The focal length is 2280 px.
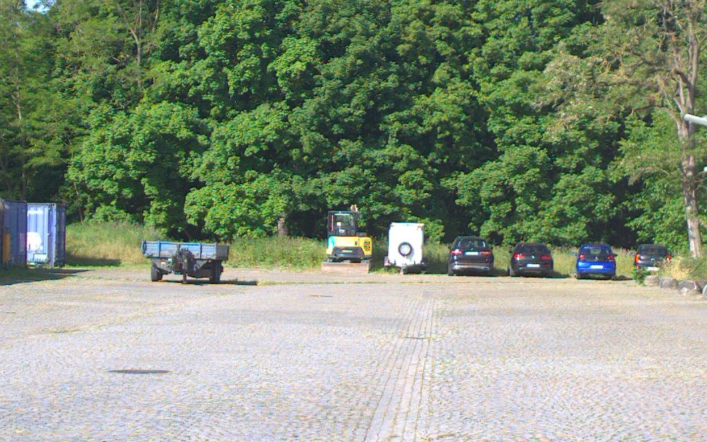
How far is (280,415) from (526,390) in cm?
457

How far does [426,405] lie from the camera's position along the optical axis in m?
21.9

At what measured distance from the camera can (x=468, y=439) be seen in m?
18.2

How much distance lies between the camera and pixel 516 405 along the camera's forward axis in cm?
2156

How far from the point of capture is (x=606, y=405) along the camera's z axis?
21.2 metres

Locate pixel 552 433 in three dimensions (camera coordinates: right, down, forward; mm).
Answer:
(1611, 1708, 18468)

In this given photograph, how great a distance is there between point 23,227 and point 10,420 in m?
60.6

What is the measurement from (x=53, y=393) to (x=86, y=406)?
168 centimetres

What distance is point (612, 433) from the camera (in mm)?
18329

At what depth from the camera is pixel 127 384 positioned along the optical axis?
23.3 m

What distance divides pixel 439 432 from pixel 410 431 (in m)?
0.30

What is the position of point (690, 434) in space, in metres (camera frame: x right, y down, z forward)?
(2.67, 1.68, 18.08)

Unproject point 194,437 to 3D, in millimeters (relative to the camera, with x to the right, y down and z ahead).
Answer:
(-1220, 1648, 17479)

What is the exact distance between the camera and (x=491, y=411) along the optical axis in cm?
2097

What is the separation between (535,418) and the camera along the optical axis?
2005 centimetres

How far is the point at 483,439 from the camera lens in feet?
59.6

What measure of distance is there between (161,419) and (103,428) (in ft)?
3.14
